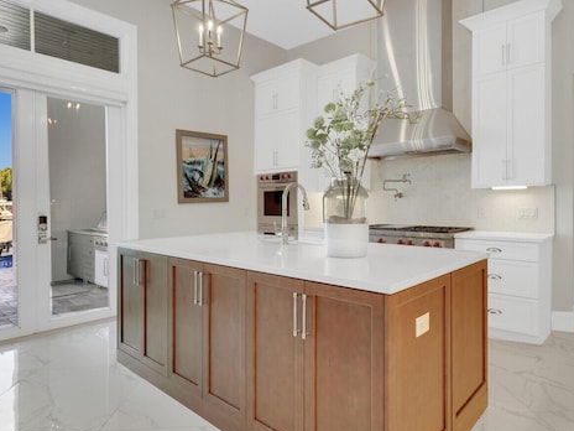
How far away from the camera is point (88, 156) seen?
13.6 ft

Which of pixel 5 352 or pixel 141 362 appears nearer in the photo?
pixel 141 362

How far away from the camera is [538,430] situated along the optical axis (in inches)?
77.5

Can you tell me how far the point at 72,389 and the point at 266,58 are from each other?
4.66 meters

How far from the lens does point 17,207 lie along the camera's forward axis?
12.0 ft

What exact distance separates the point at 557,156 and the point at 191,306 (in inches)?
136

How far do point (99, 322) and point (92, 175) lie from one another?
1480 mm

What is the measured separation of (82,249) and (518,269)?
4083 millimetres

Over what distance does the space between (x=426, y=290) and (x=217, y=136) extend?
13.2ft

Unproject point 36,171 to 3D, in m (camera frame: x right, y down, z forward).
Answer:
(-2.24, -0.39, 3.74)

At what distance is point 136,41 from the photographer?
4.31 meters

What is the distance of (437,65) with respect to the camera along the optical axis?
13.1 feet

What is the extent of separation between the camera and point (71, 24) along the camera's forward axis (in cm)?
393

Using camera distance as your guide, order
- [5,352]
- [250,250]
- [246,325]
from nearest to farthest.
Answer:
[246,325], [250,250], [5,352]

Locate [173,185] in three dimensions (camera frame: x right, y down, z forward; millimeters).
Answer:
(-1278, -340, 4644)

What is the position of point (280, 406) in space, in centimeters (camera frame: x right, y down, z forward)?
(-3, 81, 169)

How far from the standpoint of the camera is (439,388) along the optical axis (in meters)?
1.65

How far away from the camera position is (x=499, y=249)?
3363 mm

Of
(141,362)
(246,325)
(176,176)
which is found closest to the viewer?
(246,325)

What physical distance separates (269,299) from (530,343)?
268 centimetres

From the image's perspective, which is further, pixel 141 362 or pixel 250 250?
pixel 141 362

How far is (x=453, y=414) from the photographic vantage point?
1743 millimetres

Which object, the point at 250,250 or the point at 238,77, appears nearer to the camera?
the point at 250,250
